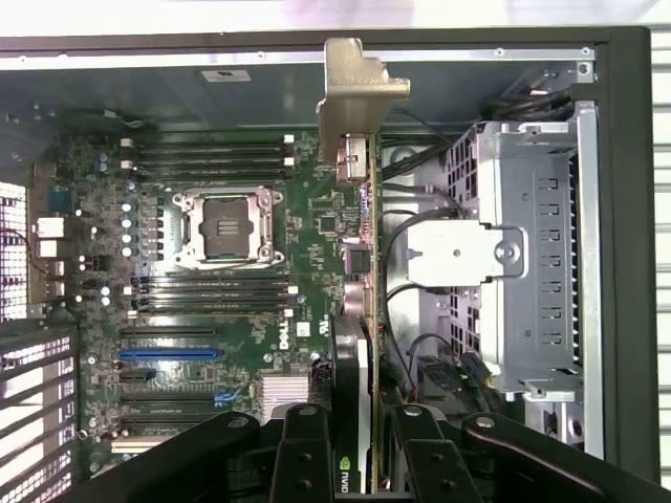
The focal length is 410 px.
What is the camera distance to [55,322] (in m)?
0.37

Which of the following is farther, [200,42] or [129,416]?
[129,416]

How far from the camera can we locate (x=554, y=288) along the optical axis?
0.30 m

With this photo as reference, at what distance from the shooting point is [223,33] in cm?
23.6

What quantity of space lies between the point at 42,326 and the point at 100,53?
243 mm

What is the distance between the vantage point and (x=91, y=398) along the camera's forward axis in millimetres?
384

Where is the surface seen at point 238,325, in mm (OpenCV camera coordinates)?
(-89, 64, 382)

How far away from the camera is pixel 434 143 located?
0.39 m

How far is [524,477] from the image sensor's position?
0.293 ft

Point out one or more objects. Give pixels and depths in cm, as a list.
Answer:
- square metal CPU socket (229, 224): 38.1 cm
- silver perforated drive cage (535, 253): 30.0 cm
- gpu (359, 263): 14.7 cm
- green motherboard (316, 210): 38.3 cm

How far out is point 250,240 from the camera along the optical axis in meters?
0.38

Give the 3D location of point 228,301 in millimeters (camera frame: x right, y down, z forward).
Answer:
(-98, 42, 381)

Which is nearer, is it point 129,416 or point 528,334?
point 528,334

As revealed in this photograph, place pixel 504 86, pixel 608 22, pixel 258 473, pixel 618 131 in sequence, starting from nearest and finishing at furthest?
pixel 258 473 < pixel 618 131 < pixel 504 86 < pixel 608 22

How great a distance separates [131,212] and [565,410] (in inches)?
15.28

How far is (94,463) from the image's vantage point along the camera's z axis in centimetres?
38.2

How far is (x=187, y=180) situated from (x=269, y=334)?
0.534 ft

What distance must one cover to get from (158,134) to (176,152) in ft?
0.08
